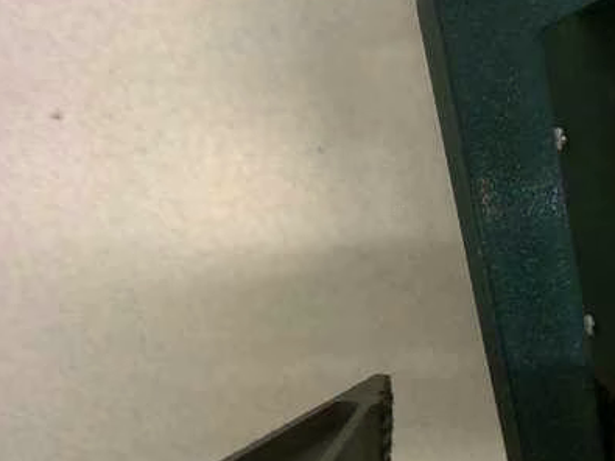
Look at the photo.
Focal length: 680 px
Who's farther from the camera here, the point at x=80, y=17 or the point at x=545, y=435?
The point at x=80, y=17.
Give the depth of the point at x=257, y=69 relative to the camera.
Around 18 cm.
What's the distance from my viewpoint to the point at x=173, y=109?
Around 18 cm.
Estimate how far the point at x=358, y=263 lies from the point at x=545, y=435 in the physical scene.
Around 9 cm.
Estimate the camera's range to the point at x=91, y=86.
Around 19 cm.
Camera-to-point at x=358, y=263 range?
Around 19 cm.
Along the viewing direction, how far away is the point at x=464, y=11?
Around 10 cm.
